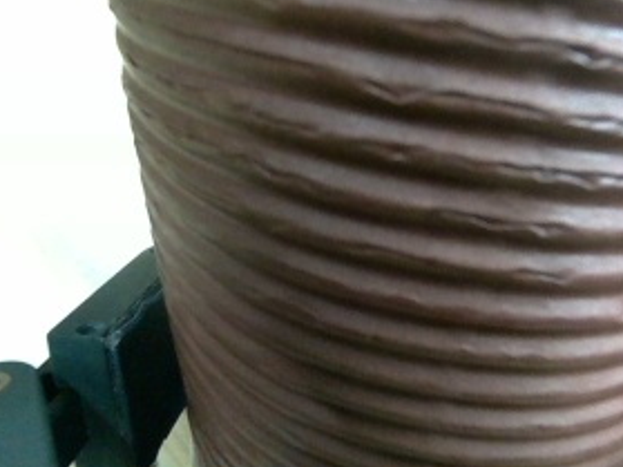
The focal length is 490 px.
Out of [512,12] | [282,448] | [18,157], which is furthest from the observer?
[18,157]

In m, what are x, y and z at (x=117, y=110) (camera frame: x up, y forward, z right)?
(0.037, 0.154, -0.058)

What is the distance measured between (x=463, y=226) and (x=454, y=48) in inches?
0.56

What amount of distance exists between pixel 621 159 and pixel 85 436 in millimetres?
74

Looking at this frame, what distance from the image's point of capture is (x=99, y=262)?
0.126 meters

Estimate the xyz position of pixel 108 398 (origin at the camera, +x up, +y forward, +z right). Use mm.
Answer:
(-21, 66, -26)

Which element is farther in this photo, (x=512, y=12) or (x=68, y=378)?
(x=68, y=378)

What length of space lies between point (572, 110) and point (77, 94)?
0.148 m

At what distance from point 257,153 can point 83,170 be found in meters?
0.112

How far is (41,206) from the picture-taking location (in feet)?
0.418

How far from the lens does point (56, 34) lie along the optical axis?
160 millimetres

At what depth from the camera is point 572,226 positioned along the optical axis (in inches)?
1.58

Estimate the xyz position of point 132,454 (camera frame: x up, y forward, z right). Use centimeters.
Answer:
(-3.0, 7.0, -2.4)

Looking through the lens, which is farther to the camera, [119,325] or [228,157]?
[119,325]

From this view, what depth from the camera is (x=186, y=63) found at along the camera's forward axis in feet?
0.143

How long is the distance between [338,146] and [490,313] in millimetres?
20

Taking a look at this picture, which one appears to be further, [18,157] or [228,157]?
[18,157]

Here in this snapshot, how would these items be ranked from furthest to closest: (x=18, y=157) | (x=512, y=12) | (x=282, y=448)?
1. (x=18, y=157)
2. (x=282, y=448)
3. (x=512, y=12)

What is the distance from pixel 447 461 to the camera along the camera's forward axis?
4.8 cm

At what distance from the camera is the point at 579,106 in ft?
0.120

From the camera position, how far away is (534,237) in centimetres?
4.0

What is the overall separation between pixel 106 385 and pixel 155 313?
0.036 feet

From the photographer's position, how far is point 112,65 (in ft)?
0.538
